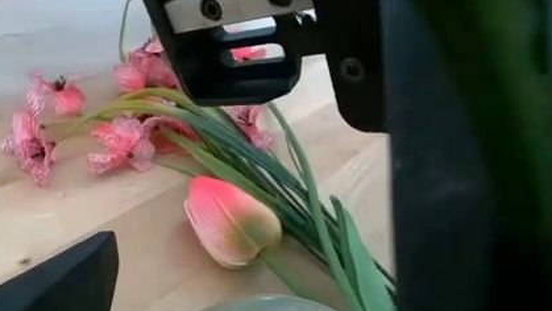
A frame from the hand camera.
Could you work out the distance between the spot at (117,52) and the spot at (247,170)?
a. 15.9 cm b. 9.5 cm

a.

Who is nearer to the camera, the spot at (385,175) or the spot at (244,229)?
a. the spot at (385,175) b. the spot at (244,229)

b.

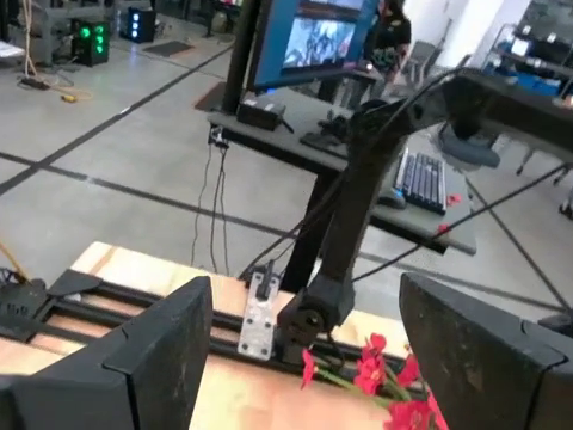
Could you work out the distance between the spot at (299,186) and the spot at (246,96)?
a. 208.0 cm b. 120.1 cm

a.

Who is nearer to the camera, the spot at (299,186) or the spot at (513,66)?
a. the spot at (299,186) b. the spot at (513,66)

a.

